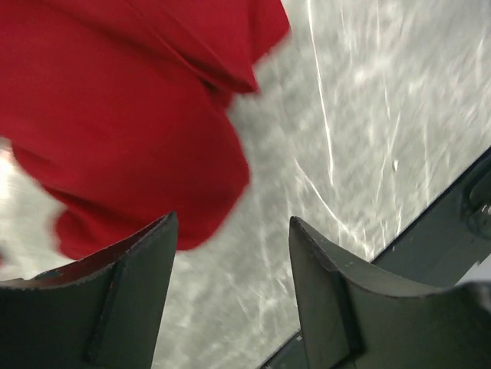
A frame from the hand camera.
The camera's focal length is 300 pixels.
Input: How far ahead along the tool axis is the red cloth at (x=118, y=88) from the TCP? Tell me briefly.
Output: The approach depth from the fingertips to the red cloth at (x=118, y=88) is about 6.2 centimeters.
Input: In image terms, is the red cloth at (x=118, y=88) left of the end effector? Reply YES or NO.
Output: YES
